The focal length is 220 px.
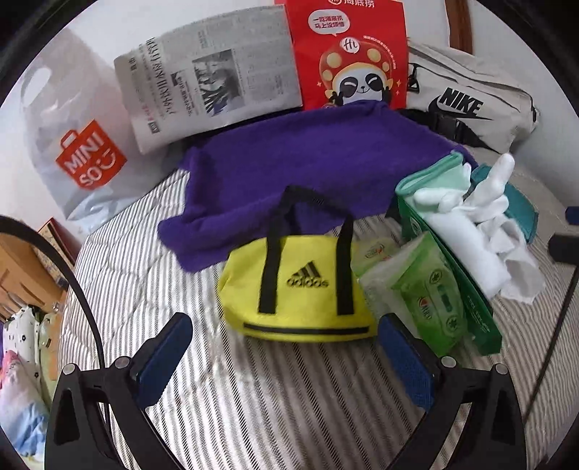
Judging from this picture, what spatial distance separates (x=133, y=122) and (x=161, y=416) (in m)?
0.32

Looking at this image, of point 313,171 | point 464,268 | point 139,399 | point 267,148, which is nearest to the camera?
point 139,399

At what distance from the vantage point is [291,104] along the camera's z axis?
0.31 meters

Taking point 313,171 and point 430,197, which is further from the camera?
point 313,171

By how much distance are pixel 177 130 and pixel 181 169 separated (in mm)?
64

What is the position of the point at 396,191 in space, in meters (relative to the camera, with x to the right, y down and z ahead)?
(0.096, -0.051, 0.171)

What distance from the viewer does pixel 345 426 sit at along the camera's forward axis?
0.10 metres

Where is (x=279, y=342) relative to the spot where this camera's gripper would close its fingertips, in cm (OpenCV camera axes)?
(-0.4, 2.8, 1.2)

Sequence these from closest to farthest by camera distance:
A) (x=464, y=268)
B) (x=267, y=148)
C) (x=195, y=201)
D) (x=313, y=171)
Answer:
1. (x=464, y=268)
2. (x=195, y=201)
3. (x=313, y=171)
4. (x=267, y=148)

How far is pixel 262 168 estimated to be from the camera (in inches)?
10.59

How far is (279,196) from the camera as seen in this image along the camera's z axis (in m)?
0.17

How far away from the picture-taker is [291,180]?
24.5 cm

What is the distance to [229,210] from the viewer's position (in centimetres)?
22.4

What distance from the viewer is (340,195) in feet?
0.59

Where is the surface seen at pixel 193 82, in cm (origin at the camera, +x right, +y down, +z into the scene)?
(-13.7, -24.8, 23.8)

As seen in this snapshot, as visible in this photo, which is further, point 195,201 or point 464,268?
point 195,201

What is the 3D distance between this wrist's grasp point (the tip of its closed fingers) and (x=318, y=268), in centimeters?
3.3

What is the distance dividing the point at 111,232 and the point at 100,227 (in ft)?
0.17

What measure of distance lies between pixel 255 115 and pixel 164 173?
174mm

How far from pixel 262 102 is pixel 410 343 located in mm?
358

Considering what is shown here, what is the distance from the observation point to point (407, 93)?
0.32 metres

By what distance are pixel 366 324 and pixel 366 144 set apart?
0.26 meters

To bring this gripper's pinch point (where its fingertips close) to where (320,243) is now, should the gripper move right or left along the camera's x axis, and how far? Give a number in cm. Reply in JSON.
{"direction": "right", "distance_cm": 2.4}

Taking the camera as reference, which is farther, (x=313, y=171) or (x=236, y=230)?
(x=313, y=171)

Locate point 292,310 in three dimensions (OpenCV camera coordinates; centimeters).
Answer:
(0.4, 3.6, 13.0)

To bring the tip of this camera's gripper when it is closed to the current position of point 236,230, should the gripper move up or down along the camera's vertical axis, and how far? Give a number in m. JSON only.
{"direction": "up", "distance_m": 0.051}

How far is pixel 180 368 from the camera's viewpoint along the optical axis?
5.41 inches
